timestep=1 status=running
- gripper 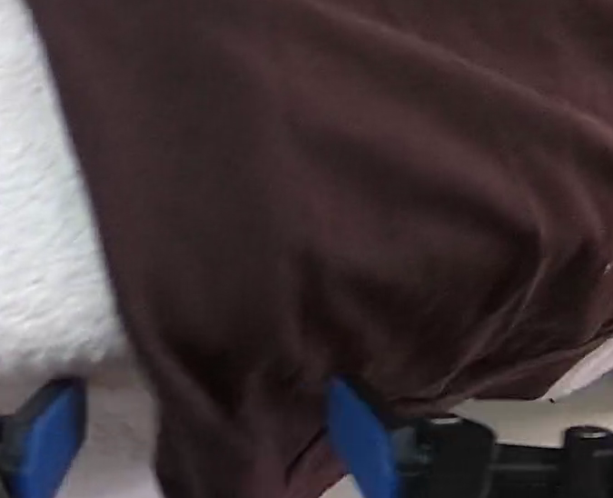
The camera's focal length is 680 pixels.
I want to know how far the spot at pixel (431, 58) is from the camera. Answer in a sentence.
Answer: In this image, the depth of the spot at pixel (431, 58) is roughly 15.6cm.
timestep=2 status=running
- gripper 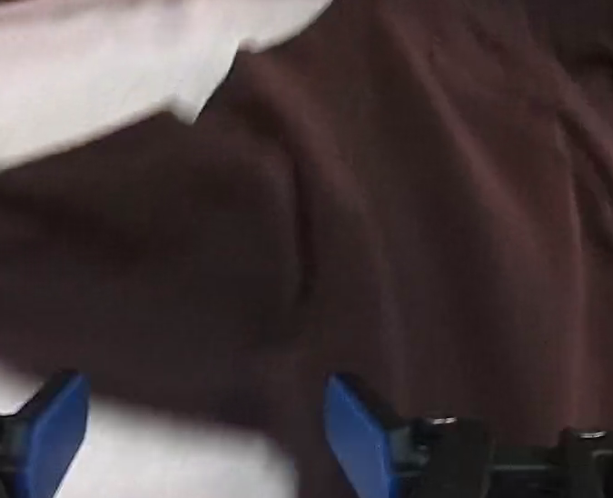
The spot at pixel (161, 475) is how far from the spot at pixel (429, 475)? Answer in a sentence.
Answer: The 3D distance between the spot at pixel (429, 475) and the spot at pixel (161, 475) comes to 10.6cm.
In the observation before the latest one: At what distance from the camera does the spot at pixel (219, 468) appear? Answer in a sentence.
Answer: The spot at pixel (219, 468) is at a depth of 13.5cm.
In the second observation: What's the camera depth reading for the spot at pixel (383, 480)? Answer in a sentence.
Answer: The distance between the lens and the spot at pixel (383, 480) is 9.6cm.
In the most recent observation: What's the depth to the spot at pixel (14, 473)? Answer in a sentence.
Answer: Looking through the camera, the spot at pixel (14, 473) is about 8.4cm away.
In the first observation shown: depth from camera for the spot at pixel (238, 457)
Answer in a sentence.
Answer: The spot at pixel (238, 457) lies at roughly 13.4cm from the camera.
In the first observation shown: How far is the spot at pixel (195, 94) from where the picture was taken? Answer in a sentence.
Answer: In camera coordinates, the spot at pixel (195, 94) has a depth of 14.4cm.
